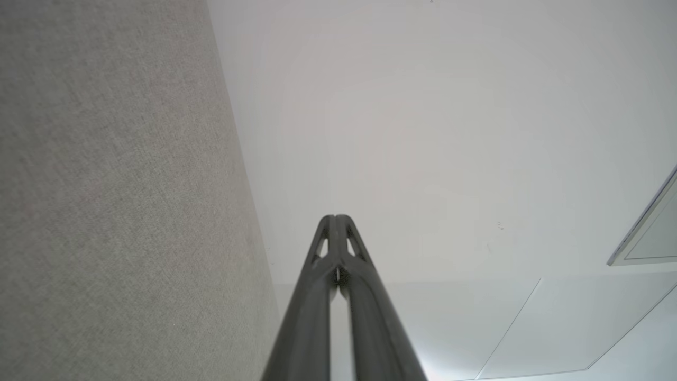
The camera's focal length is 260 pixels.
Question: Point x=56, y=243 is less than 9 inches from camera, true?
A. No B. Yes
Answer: B

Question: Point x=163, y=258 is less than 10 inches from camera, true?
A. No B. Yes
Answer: B

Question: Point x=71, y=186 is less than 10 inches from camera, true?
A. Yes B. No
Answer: A

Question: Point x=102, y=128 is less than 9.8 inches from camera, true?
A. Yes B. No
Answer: A

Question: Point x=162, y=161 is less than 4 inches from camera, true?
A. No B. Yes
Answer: A

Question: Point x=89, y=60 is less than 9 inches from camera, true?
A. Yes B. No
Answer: A

